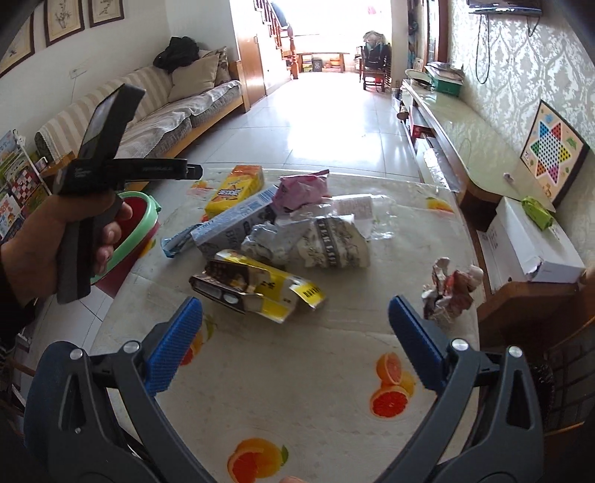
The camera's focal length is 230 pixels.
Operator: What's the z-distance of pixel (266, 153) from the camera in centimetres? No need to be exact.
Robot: 143cm
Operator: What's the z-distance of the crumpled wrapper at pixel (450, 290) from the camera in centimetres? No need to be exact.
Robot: 20cm
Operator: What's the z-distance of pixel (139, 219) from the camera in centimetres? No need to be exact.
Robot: 47cm
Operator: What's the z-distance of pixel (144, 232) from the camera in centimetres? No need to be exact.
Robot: 35cm
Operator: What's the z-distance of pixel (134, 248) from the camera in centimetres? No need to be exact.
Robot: 32cm
